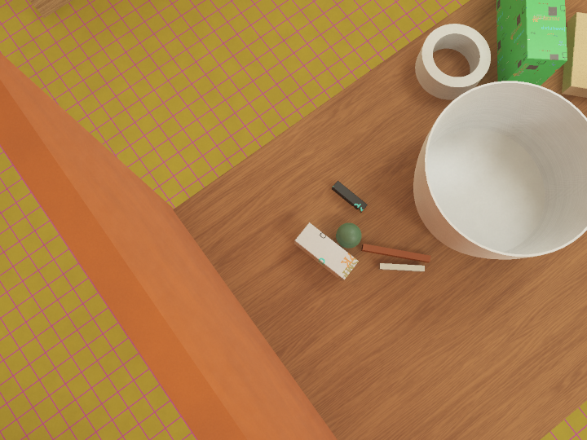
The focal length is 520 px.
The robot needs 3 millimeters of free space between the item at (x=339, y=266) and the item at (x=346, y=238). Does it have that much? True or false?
True.
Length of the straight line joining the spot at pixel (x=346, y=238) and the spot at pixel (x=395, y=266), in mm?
91 millimeters.
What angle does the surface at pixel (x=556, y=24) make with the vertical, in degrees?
90 deg.
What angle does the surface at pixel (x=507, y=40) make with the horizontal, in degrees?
90 deg.
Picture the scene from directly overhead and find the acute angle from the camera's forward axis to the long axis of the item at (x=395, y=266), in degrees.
87 deg.
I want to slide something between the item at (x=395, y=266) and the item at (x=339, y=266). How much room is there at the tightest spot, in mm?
36 millimeters.
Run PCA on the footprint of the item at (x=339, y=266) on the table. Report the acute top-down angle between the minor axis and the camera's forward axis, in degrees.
39 deg.
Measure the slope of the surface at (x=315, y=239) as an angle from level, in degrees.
0 deg.
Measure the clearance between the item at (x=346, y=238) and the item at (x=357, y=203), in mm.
26 millimeters.
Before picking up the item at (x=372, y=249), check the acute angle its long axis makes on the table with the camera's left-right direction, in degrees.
10 deg.
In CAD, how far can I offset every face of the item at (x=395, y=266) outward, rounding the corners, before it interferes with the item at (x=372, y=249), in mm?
7 millimeters.
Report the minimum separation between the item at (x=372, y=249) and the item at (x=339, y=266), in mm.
21 millimeters.
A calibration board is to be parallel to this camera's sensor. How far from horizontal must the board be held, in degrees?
11 deg.
